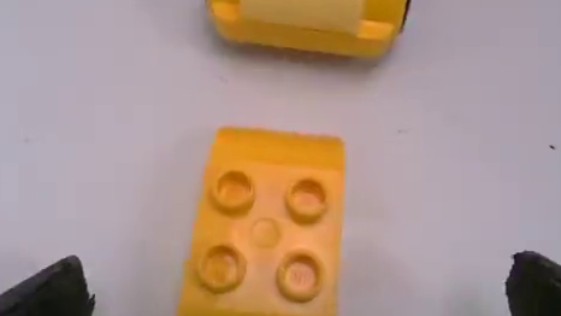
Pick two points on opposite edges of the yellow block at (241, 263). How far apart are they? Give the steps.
Real span ≈ 3.0 cm
Endpoints: (187, 258), (336, 272)
Apparent span = √((336 - 187)² + (272 - 258)²) = 150 px
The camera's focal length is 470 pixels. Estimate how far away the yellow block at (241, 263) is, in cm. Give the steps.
Depth = focal length · real span / apparent span = 470 · 3.0 / 150 = 9.4 cm
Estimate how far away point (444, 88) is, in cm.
14.3
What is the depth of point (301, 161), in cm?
10.6
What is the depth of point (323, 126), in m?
0.136
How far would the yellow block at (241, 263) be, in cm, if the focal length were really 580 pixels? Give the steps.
Depth = focal length · real span / apparent span = 580 · 3.0 / 150 = 11.6 cm
